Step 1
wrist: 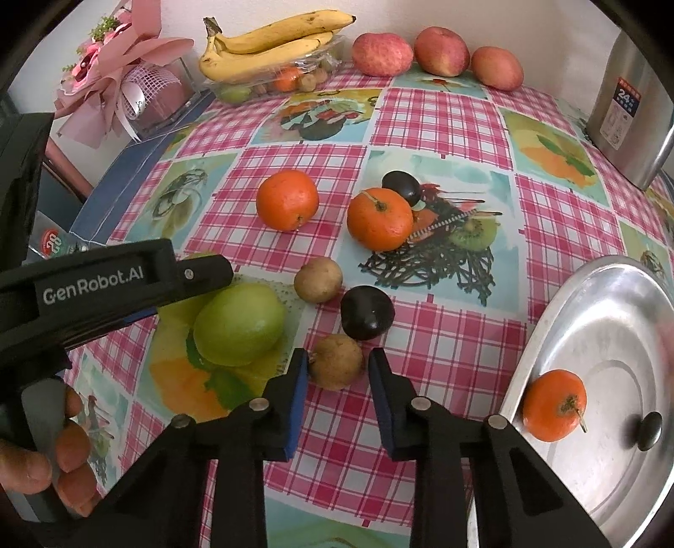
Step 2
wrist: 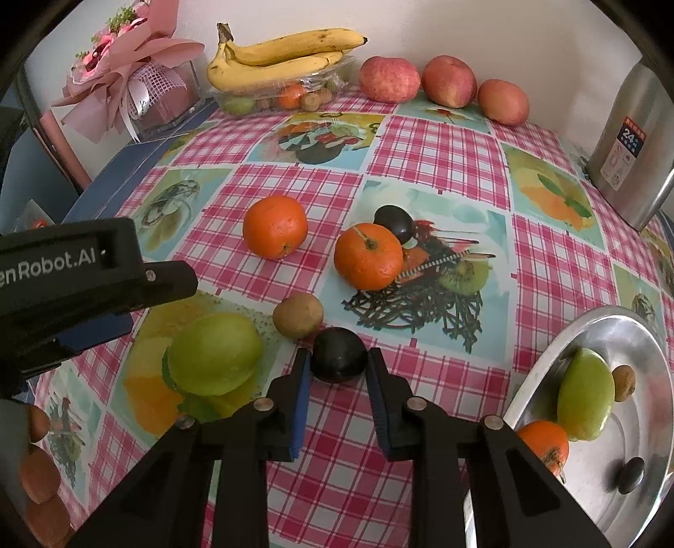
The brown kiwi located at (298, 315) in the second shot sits 125 mm from the camera.
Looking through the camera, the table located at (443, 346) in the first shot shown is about 124 mm away.
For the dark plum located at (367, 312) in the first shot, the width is 27 mm.
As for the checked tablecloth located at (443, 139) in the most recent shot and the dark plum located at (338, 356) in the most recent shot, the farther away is the checked tablecloth.
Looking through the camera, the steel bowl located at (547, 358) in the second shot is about 86 mm away.
